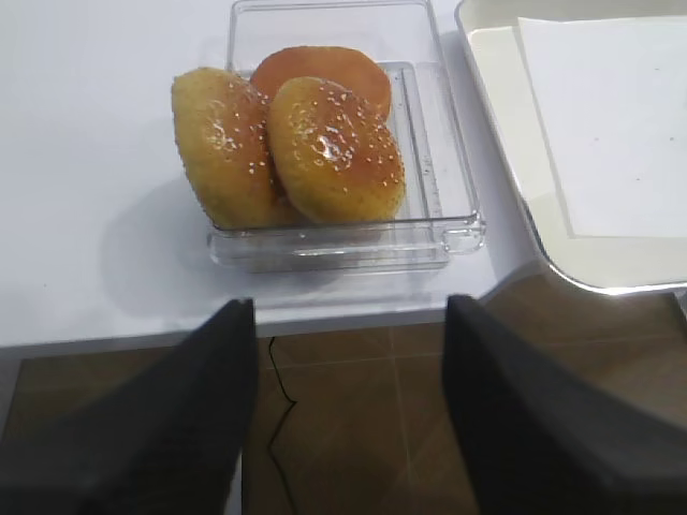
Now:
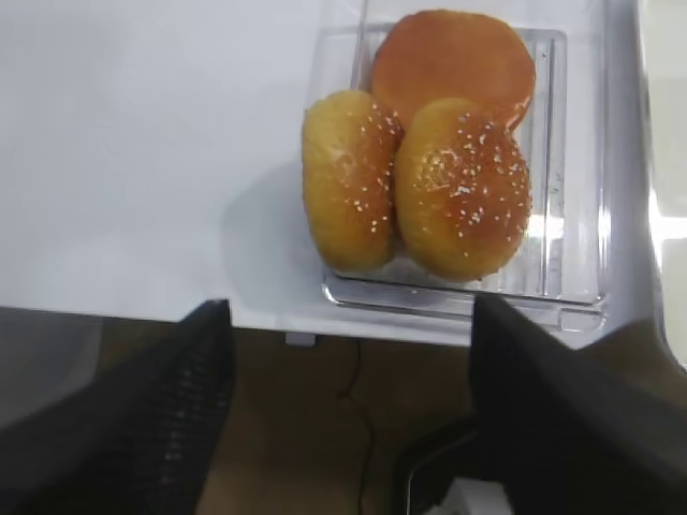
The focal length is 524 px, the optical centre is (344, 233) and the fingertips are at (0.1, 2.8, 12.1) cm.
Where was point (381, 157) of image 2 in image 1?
[252, 112]
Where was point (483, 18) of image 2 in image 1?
[340, 49]
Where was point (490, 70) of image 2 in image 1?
[350, 82]
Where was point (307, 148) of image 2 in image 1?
[176, 98]
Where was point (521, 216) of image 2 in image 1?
[393, 167]
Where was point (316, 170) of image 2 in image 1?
[185, 113]
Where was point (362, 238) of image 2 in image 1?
[240, 179]
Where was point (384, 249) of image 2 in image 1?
[267, 201]
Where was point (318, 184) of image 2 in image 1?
[188, 125]
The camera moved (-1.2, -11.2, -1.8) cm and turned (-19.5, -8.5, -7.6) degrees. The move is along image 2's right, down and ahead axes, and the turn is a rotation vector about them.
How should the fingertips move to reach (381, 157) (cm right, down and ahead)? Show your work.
In image 1: (252, 112)
Lens distortion: small
Corrected for the turn = (252, 112) rotated by (19.5, 8.5, 7.6) degrees = (355, -105)
Parallax in y = -105 - 157 = -262 px
Pixels from centre = -105 - 233 = -338 px
Depth = (focal length × move down - pixels from centre × move ahead) / parallax = (524 × (-11.2) - (-338) × (-1.8)) / (-262) = (-5868.8 - 608.4) / (-262) = -6477.2 / (-262) = 24.7 cm
Right of the camera = (x - centre x) × depth / focal length = (381 - 344) × 24.7 / 524 = 1.7 cm
Down from the camera = (y - centre y) × depth / focal length = (157 - 233) × 24.7 / 524 = -3.6 cm
From the fingertips = (right, down, depth) - fingertips = (1.7, -3.6, 24.7) - (0.1, 2.8, 12.1) = (1.6, -6.4, 12.6) cm
Is that point where the fingertips would close? no
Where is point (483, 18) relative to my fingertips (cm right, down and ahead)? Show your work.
In image 1: (340, 49)
Lens distortion: small
Corrected for the turn = (340, 49) rotated by (19.5, 8.5, 7.6) degrees = (470, -187)
Parallax in y = -187 - 18 = -205 px
Pixels from centre = -187 - 233 = -420 px
Depth = (focal length × move down - pixels from centre × move ahead) / parallax = (524 × (-11.2) - (-420) × (-1.8)) / (-205) = (-5868.8 - 756) / (-205) = -6624.8 / (-205) = 32.3 cm
Right of the camera ≈ 8.5 cm
Down from the camera ≈ -13.1 cm
From the fingertips = (right, down, depth) - fingertips = (8.5, -13.1, 32.3) - (0.1, 2.8, 12.1) = (8.4, -15.9, 20.2) cm
Is that point where the fingertips would close? no
